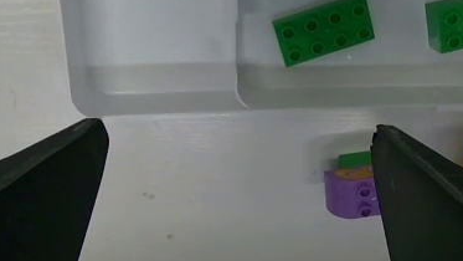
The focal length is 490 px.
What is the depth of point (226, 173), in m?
0.369
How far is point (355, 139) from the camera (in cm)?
36.9
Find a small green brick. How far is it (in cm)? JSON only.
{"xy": [457, 18], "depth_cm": 31.7}
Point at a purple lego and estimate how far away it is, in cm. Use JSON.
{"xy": [351, 198], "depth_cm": 34.1}
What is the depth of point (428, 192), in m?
0.099
